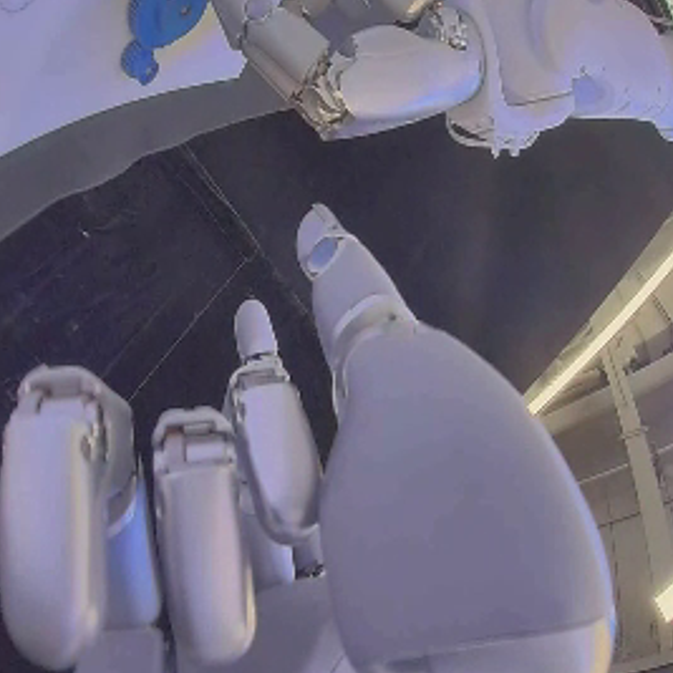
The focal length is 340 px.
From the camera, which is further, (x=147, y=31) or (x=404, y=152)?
(x=404, y=152)

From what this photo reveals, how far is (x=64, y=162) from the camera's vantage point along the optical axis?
19.9cm

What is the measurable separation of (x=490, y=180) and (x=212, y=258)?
776mm

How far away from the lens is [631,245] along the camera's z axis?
0.841 metres

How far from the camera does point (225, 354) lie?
2.734ft

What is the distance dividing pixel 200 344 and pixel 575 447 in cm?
286.6

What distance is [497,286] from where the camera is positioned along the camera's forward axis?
1.015 meters

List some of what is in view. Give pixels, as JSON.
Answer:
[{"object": "gear", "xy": [160, 3]}]

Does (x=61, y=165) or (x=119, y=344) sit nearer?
(x=61, y=165)

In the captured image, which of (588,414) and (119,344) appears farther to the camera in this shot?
(588,414)

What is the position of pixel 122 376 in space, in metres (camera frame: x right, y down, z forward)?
(-0.455, 0.061, 0.639)

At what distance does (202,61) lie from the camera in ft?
0.867

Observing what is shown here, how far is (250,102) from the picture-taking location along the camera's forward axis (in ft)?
1.362

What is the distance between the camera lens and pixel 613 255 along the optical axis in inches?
34.38

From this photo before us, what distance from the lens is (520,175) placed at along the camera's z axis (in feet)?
2.691

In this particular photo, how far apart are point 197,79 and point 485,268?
3.014 ft

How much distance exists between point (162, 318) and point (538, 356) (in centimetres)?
122.4

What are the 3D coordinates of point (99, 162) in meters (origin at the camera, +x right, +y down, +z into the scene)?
(-0.203, -0.123, 0.241)
